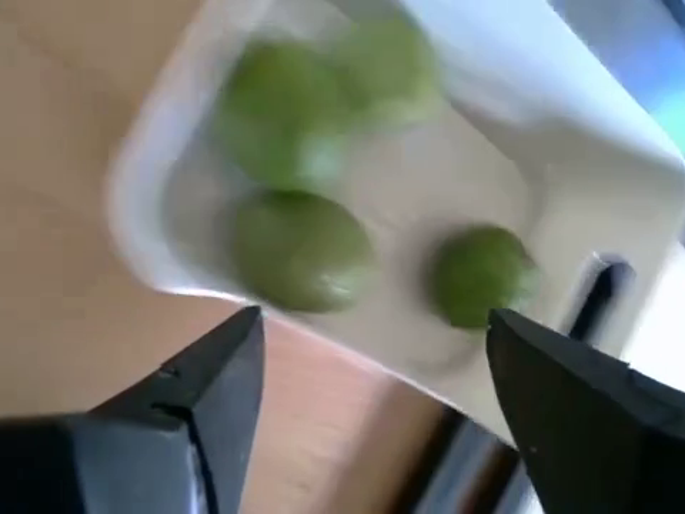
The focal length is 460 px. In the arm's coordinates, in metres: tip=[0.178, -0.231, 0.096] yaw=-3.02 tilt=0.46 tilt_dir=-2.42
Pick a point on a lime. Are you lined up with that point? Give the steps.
Lime: at (303, 247)
Where the gripper would land: (294, 288)
Offset right in the picture ~ 0.004 m
Offset up in the picture ~ 0.016 m
Picture right, in the arm's axes = (cos(yaw), sin(yaw)) = (cos(-3.02), sin(-3.02)) = (-0.993, -0.121)
Picture up, in the arm's axes = (-sin(yaw), cos(yaw)) = (0.121, -0.993)
Move = offset right * picture right + offset up * picture up = 0.004 * (-0.993, -0.121) + 0.016 * (0.121, -0.993) = (-0.002, -0.016) m
Target = tip + move = (0.178, -0.231) + (-0.002, -0.016) = (0.176, -0.247) m
Distance to move = sqrt((-0.002)**2 + (-0.016)**2) = 0.016 m
Lined up (within 0.02 m)? 0.016 < 0.02, so yes
